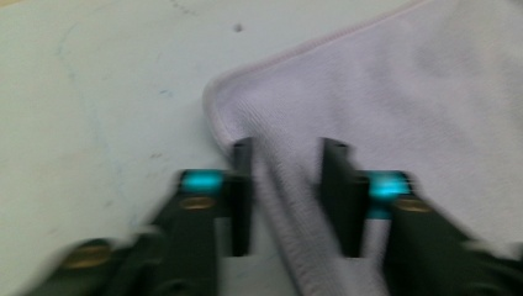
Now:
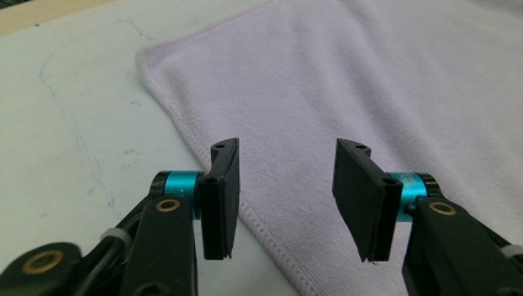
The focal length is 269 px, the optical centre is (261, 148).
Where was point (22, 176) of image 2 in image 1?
[32, 177]
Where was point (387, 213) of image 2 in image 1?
on the gripper
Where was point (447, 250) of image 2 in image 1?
on the gripper
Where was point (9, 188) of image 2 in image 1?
[17, 190]
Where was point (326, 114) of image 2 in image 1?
[403, 123]
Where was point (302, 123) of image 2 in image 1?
[372, 135]
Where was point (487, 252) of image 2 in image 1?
on the gripper
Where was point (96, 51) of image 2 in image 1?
[124, 24]
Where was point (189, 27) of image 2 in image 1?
[232, 0]
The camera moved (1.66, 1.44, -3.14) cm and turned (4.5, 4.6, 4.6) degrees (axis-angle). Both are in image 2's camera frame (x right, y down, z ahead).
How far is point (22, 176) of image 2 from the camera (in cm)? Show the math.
Same point in image 1: (32, 177)
Lens distortion: small
Corrected for the turn = (32, 177) rotated by (-4.5, -4.6, -4.6) degrees = (-8, 223)
Parallax in y = 223 - 176 = 47 px
Pixels from centre = 223 - 148 = 75 px
Depth = (focal length · move down - pixels from centre · move ahead) / parallax = (269 · 1.44 - 75 · (-3.14)) / 47 = (387.36 - (-235.5)) / 47 = 622.86 / 47 = 13.3 cm
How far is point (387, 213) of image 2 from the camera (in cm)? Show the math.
Same point in image 1: it moves with the camera, so can't triangulate
Estimated depth ≈ 7.1 cm
